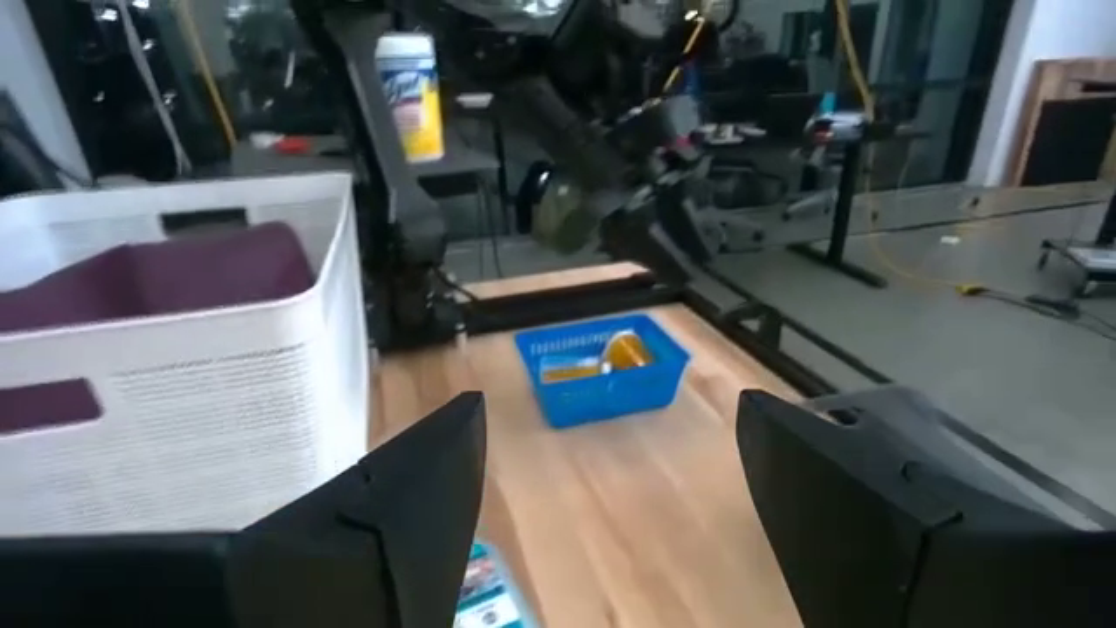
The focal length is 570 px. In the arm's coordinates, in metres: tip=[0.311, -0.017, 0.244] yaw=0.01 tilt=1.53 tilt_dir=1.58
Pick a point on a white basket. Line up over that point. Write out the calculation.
White basket: at (192, 428)
Going straight down, the gripper lands: below the image
Offset right in the image ≈ -0.213 m
Offset up in the image ≈ 0.156 m
Image right, in the arm's axes = (cos(yaw), sin(yaw)) = (cos(0.01), sin(0.01)) = (1.000, 0.010)
Image up, in the arm's axes = (-sin(yaw), cos(yaw)) = (-0.010, 1.000)
Move = offset right × image right + offset up × image up = -0.213 × (1.000, 0.010) + 0.156 × (-0.010, 1.000) = (-0.215, 0.154) m
New position = tip + move = (0.311, -0.017) + (-0.215, 0.154) = (0.096, 0.137) m
Length of the move = √((-0.215)² + 0.154²) = 0.264 m
Already lined up (within 0.02 m)? 0.264 ≥ 0.02, so no
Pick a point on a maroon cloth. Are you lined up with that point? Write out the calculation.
Maroon cloth: at (166, 279)
Going straight down, the gripper lands: below the image
Offset right in the image ≈ -0.297 m
Offset up in the image ≈ 0.281 m
Image right, in the arm's axes = (cos(yaw), sin(yaw)) = (cos(0.01), sin(0.01)) = (1.000, 0.010)
Image up, in the arm's axes = (-sin(yaw), cos(yaw)) = (-0.010, 1.000)
Move = offset right × image right + offset up × image up = -0.297 × (1.000, 0.010) + 0.281 × (-0.010, 1.000) = (-0.300, 0.278) m
New position = tip + move = (0.311, -0.017) + (-0.300, 0.278) = (0.011, 0.261) m
Length of the move = √((-0.300)² + 0.278²) = 0.409 m
Lined up (within 0.02 m)? 0.409 ≥ 0.02, so no
